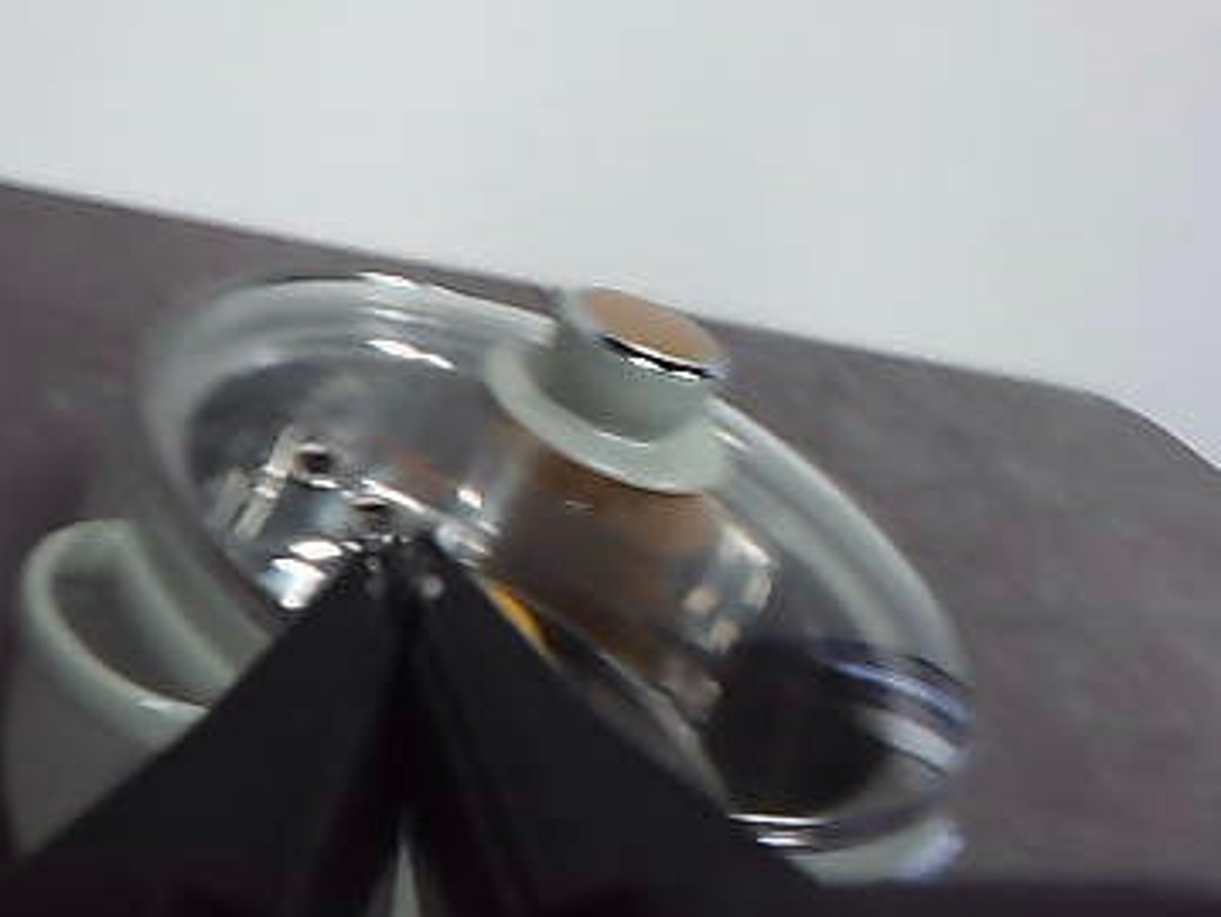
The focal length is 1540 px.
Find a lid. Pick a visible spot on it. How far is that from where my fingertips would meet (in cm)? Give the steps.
Where the fingertips would meet: pixel (399, 587), depth ≈ 13.3 cm
Lid: pixel (690, 570), depth ≈ 45.9 cm
Forward = object depth - fingertip depth = 45.9 - 13.3 = 32.6 cm
Right of the fingertips ≈ 8.6 cm
Down from the fingertips ≈ 6.1 cm
Distance = √(forward² + right² + down²) = √(32.6² + 8.6² + 6.1²) = 34.3 cm
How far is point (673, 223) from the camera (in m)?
0.999
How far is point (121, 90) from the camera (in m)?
0.841
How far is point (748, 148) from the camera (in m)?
0.988
